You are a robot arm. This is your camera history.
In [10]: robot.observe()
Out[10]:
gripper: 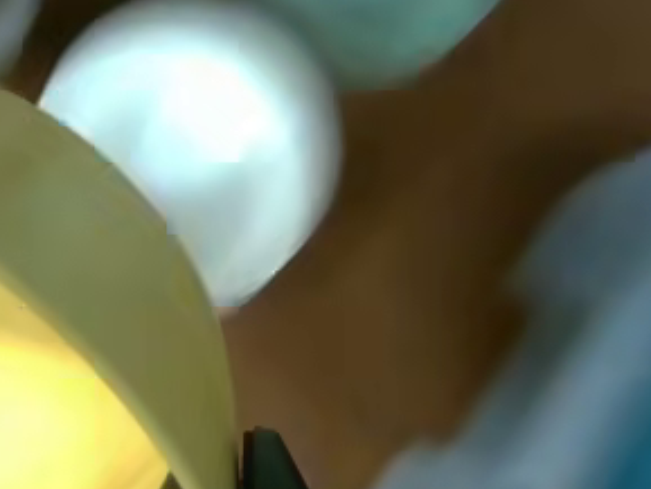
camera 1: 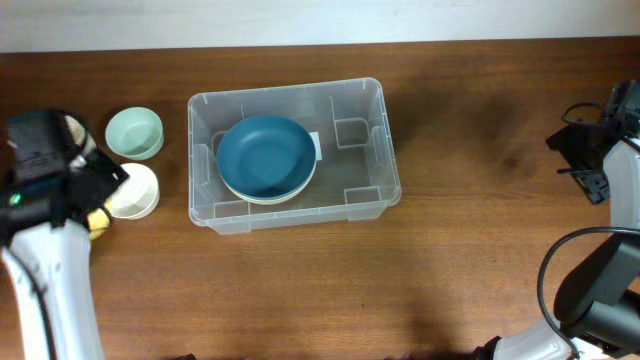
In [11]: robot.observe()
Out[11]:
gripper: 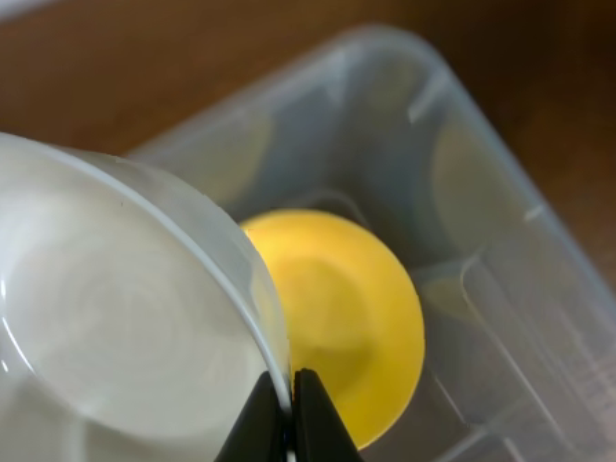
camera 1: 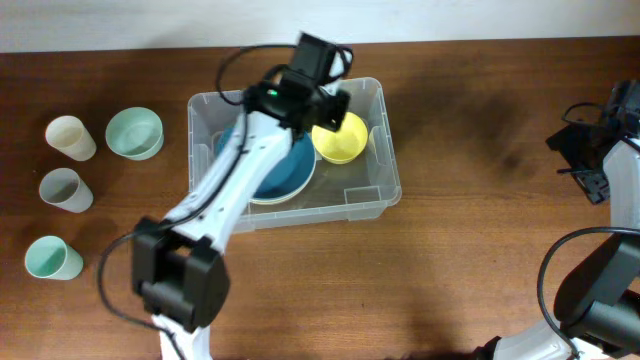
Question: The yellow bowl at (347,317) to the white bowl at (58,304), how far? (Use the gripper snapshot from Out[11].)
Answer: Going straight from the yellow bowl at (347,317) to the white bowl at (58,304) covers 15.9 cm.

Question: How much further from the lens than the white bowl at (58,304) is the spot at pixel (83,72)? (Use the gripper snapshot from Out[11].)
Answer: Relative to the camera, the spot at pixel (83,72) is deeper than the white bowl at (58,304) by 17.6 cm.

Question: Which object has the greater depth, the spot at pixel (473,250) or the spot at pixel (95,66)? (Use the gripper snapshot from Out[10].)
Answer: Comparing the spot at pixel (95,66) and the spot at pixel (473,250), the more distant object is the spot at pixel (473,250).

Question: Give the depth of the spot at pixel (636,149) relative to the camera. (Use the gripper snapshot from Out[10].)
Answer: The z-distance from the camera to the spot at pixel (636,149) is 39.7 cm.

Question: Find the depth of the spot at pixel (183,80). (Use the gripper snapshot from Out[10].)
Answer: Measured from the camera, the spot at pixel (183,80) is 31.1 cm away.

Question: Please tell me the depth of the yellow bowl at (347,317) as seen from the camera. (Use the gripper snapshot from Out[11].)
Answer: The range from the camera to the yellow bowl at (347,317) is 25.2 cm.

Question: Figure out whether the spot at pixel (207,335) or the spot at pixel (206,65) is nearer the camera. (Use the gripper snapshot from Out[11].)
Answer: Of the spot at pixel (206,65) and the spot at pixel (207,335), the lower depth value goes to the spot at pixel (207,335).

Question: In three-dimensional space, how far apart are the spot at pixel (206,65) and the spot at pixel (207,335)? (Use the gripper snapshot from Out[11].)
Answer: The straight-line distance between the spot at pixel (206,65) and the spot at pixel (207,335) is 23.9 cm.

